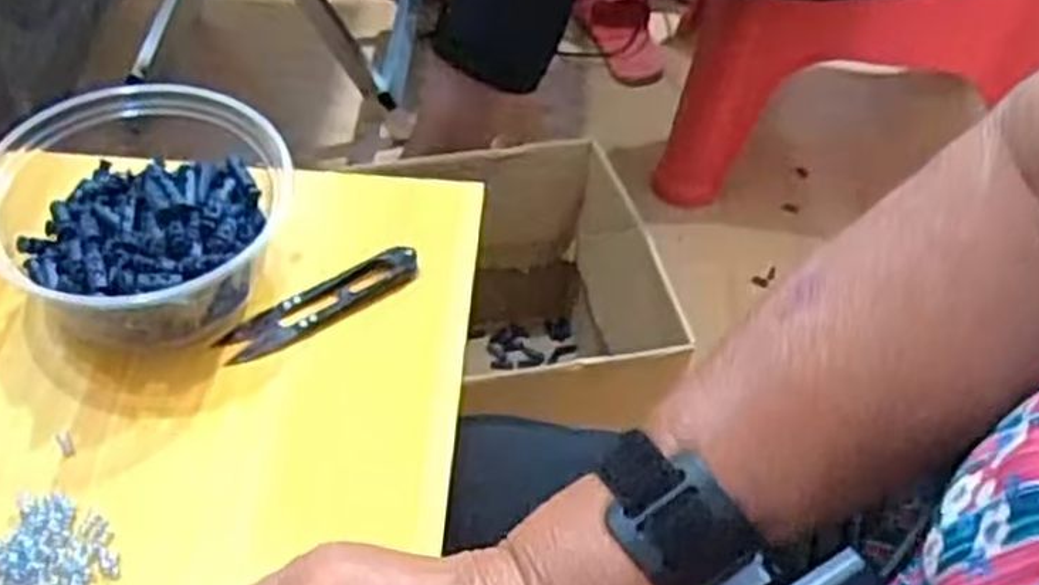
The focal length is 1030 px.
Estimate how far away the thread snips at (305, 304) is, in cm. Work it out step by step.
Edge pixels: (219, 349), (416, 251)
True span ≈ 10.2 cm
Span in the image = √((416 − 219)² + (349 − 251)²) = 220 px
Distance = focal length × true span ÷ span in the image = 1030 × 10.2 ÷ 220 = 47.8 cm
